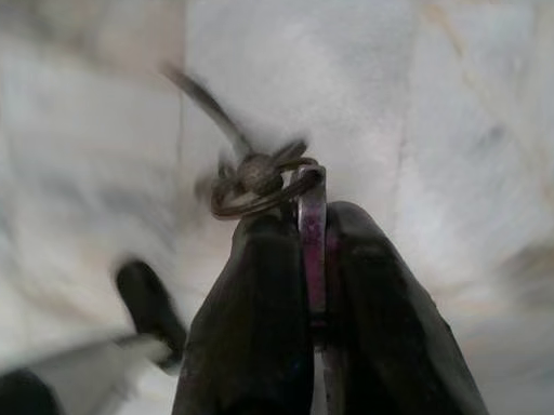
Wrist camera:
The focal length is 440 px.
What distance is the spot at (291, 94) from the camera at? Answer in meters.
0.611 m
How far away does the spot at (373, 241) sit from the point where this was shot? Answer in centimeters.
7.5 cm
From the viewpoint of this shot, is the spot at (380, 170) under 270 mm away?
nope
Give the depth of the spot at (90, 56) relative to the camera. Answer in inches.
25.5 in
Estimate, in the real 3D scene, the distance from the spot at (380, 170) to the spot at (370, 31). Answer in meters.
0.192 m
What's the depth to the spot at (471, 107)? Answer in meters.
0.577 m
